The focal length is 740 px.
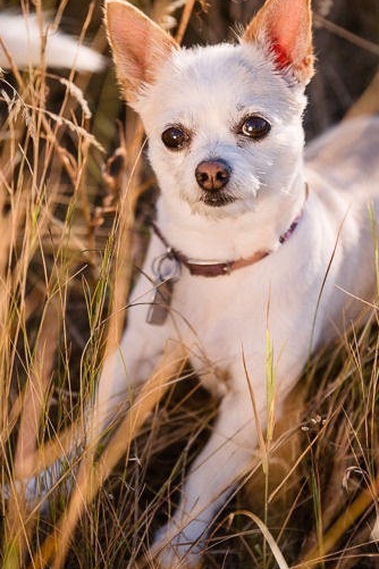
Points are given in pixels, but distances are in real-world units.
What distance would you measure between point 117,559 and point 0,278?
793mm

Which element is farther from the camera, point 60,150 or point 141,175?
point 141,175

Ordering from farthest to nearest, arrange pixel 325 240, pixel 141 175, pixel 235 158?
pixel 141 175 → pixel 325 240 → pixel 235 158

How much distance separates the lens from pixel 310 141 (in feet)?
11.9

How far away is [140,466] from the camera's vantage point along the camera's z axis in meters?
2.18

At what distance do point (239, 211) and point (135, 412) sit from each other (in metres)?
0.63

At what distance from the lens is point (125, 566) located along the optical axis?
193cm

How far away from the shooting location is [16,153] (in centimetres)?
255

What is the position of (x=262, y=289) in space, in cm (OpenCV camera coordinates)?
(22, 1, 218)

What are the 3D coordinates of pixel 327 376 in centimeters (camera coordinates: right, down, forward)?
(44, 29, 234)

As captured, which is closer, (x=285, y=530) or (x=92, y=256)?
(x=285, y=530)

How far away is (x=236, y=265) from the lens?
218cm

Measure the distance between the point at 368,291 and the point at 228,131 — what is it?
883mm

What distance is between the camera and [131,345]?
7.69 feet

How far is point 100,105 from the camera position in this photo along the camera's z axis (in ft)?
11.4

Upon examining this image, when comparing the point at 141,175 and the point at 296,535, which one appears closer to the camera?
the point at 296,535

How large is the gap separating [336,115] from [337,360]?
1.91 meters

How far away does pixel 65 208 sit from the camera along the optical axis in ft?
10.2

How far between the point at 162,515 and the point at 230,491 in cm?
27

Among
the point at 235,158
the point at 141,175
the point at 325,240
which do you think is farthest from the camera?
the point at 141,175

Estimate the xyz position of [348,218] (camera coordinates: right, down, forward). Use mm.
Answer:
(553, -228, 2555)

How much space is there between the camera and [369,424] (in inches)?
83.3

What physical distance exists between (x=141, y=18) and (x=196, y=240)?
64cm
